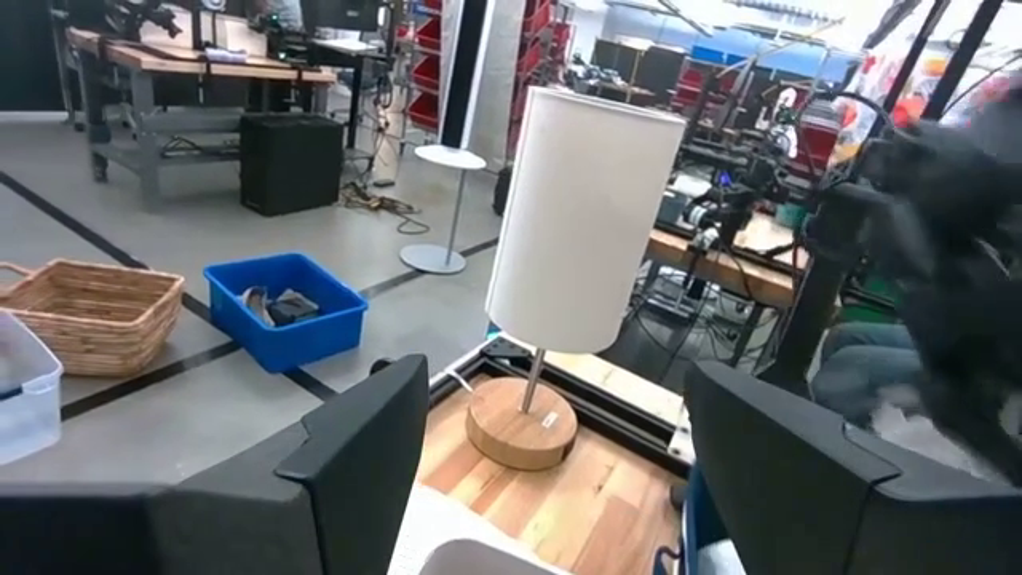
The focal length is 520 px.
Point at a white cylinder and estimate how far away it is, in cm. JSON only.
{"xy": [598, 144], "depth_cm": 45.0}
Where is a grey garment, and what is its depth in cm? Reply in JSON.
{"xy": [871, 361], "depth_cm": 32.7}
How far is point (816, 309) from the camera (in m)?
0.58
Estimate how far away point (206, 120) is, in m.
3.15
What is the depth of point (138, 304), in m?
1.89
